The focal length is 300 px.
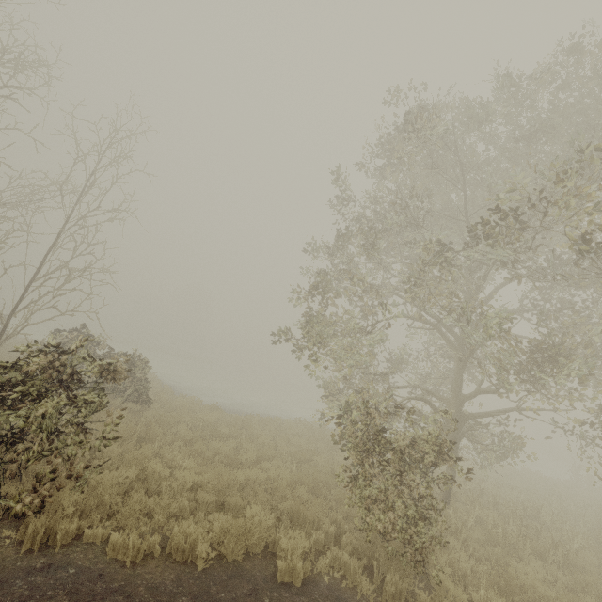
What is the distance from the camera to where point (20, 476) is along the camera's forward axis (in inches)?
209

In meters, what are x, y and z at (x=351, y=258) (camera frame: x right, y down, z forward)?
(1.81, -1.54, 10.85)

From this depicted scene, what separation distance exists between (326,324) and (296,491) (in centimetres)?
494

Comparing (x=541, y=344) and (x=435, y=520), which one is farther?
(x=541, y=344)

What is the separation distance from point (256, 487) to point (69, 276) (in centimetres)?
923

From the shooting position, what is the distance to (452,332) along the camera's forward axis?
35.8 feet

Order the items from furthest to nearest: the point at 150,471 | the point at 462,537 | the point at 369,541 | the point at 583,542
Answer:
the point at 583,542, the point at 462,537, the point at 150,471, the point at 369,541

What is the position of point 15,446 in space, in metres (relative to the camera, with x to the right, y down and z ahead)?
(-4.66, 2.37, 4.91)

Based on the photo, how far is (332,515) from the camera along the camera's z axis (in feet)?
23.1

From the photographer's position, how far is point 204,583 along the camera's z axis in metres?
4.54

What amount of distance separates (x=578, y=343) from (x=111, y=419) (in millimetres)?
11155

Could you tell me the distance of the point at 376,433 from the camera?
605 centimetres

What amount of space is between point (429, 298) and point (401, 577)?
20.0 feet

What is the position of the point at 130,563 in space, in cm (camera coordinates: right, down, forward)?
(-258, 397, 455)

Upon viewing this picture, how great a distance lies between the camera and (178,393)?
19.8 m

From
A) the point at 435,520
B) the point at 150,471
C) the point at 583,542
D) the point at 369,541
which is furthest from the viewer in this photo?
the point at 583,542

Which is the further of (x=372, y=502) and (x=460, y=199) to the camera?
(x=460, y=199)

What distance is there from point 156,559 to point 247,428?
756cm

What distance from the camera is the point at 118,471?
633 centimetres

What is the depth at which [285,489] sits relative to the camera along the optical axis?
7.30 meters

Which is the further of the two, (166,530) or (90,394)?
(90,394)
